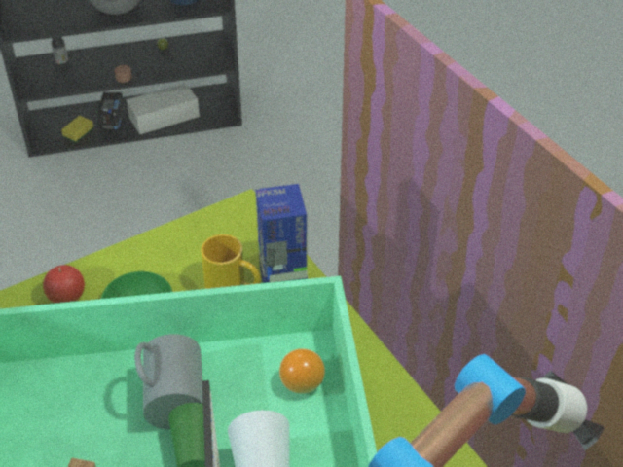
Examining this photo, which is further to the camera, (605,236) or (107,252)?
(107,252)

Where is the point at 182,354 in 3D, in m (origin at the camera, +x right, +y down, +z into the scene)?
(-0.197, 0.185, 1.531)

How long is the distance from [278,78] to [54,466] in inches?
95.62

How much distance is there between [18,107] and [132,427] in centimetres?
197.5

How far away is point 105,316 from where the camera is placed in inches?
62.32

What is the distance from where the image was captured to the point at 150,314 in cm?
159.4

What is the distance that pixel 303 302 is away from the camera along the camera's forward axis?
1.620 metres

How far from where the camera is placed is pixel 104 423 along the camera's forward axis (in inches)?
60.89

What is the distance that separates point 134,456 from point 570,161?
30.40 inches

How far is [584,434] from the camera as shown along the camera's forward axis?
1.281 m

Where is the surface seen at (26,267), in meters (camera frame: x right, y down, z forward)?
(-0.865, 0.102, 3.047)

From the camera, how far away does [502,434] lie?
1878 mm

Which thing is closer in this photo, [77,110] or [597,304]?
[597,304]

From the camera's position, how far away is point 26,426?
5.062 feet

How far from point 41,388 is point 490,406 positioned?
0.780 meters

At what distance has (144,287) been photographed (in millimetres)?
1732

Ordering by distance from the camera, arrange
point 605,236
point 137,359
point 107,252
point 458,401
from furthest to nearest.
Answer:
point 107,252, point 137,359, point 605,236, point 458,401
